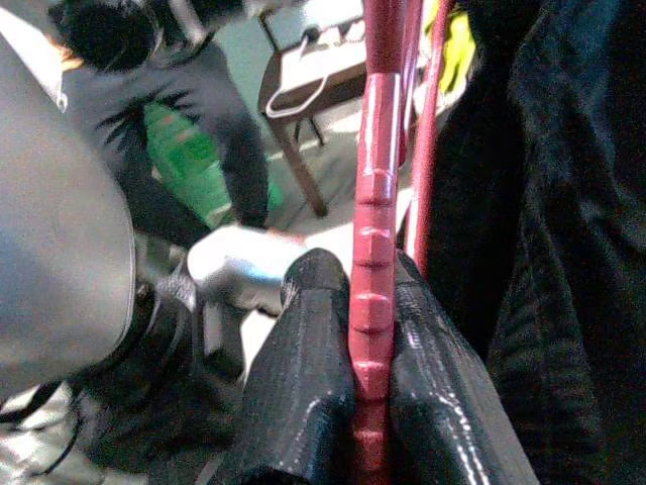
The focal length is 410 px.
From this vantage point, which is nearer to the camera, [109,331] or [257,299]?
[109,331]

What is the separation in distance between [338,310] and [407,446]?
0.023m

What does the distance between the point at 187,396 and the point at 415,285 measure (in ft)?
0.810

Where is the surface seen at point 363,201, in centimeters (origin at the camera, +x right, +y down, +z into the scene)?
(0.7, -0.6, 6.5)

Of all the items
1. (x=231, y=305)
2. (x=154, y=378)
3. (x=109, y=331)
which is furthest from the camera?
(x=231, y=305)

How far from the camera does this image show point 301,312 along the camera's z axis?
68mm

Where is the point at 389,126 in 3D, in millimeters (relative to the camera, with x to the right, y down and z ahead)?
(10, -17, 64)

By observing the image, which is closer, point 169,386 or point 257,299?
point 169,386

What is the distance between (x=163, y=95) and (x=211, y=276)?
2.598ft

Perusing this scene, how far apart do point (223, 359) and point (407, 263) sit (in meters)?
0.241

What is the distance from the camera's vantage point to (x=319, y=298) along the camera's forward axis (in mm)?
71

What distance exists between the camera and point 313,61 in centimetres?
108.5

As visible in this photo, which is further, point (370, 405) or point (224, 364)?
point (224, 364)

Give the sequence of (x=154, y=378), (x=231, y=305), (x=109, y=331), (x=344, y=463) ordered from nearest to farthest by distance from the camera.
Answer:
(x=344, y=463) → (x=109, y=331) → (x=154, y=378) → (x=231, y=305)

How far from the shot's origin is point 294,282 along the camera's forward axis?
82 millimetres

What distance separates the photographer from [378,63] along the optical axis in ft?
0.217

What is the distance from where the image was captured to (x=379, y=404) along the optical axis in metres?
0.060

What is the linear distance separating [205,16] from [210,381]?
24.2cm

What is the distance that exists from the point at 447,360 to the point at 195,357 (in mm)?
260

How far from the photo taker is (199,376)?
28.0cm

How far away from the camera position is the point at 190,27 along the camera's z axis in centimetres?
26.5

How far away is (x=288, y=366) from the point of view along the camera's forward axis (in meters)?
0.059

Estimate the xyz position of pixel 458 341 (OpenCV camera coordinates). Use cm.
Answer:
(2.1, 1.6, 6.4)
